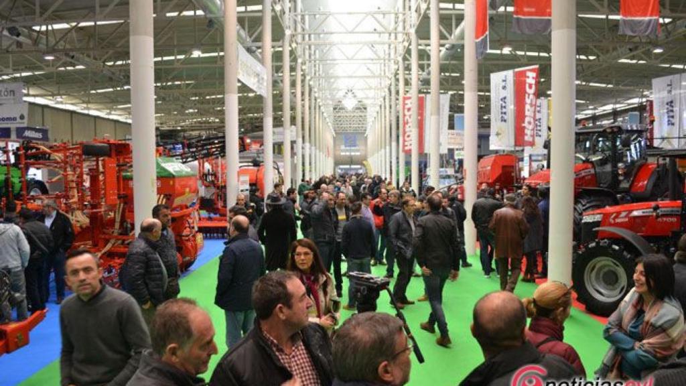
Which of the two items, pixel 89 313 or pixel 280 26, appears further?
pixel 280 26

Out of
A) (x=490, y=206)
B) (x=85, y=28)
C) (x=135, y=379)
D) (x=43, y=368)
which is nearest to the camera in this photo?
(x=135, y=379)

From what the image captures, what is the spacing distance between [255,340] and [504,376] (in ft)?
3.44

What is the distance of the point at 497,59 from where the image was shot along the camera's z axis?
29359mm

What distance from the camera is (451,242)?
6.37 meters

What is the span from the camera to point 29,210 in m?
7.77

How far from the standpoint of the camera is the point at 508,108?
13.1 meters

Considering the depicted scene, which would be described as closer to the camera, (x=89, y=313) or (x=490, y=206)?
(x=89, y=313)

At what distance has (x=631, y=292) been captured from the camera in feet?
11.9

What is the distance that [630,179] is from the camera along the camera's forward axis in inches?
369

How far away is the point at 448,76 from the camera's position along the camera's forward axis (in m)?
34.1

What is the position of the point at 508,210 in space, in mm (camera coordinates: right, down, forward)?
(2539, 273, 8188)

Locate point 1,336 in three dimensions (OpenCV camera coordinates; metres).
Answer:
(-2.75, 1.15, 4.29)

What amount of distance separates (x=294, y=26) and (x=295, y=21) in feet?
4.58

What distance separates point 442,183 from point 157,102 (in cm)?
2109

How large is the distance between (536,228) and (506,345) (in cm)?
757

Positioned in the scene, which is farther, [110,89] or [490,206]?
[110,89]

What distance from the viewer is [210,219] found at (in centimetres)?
1728

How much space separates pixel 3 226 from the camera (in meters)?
6.62

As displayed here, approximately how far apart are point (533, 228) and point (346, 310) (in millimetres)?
3751

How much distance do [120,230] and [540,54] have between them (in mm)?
23456

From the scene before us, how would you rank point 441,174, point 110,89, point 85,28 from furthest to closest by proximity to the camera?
1. point 110,89
2. point 441,174
3. point 85,28

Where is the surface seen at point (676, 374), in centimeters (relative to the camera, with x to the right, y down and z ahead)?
(136, 74, 218)
